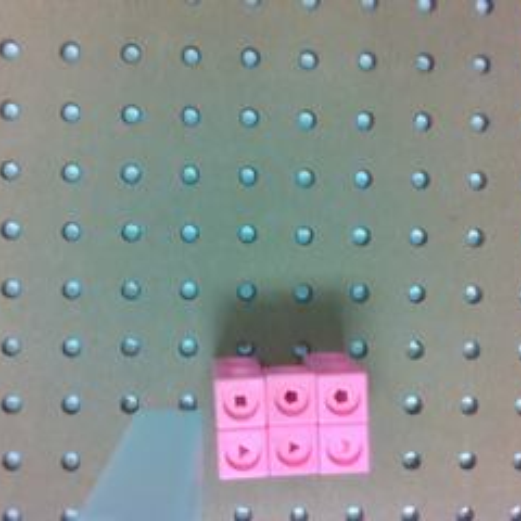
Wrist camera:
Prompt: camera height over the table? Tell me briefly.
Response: The camera is at 292 millimetres.

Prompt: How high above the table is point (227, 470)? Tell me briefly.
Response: It's 42 millimetres up.

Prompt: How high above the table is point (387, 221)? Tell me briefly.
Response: It's 0 millimetres up.

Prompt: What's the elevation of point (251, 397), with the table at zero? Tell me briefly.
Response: It's 41 millimetres up.

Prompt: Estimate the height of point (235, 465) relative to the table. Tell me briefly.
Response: It's 41 millimetres up.

